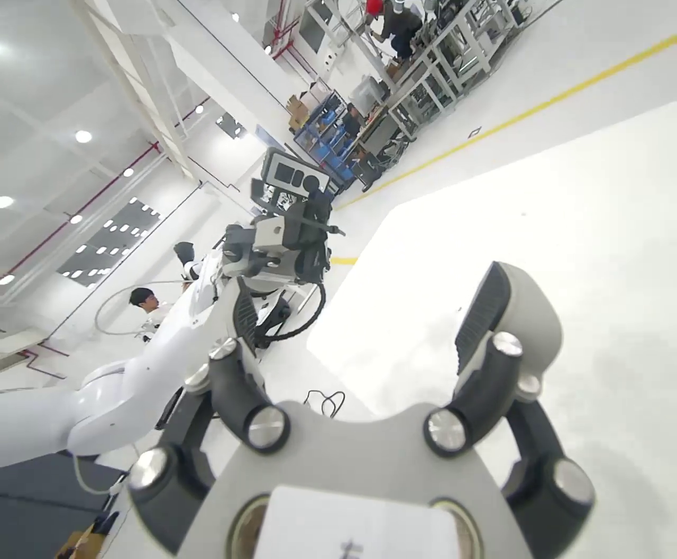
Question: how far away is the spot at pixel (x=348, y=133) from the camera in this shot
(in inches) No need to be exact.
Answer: 170 in from the camera.

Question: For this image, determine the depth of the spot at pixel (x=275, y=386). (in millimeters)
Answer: 2238 mm from the camera.

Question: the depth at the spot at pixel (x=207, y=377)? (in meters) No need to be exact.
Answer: Around 0.08 m.

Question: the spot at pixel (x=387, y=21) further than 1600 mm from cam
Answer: yes

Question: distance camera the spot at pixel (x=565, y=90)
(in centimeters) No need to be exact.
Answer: 175 cm or so.

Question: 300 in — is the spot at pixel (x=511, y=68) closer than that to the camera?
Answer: yes

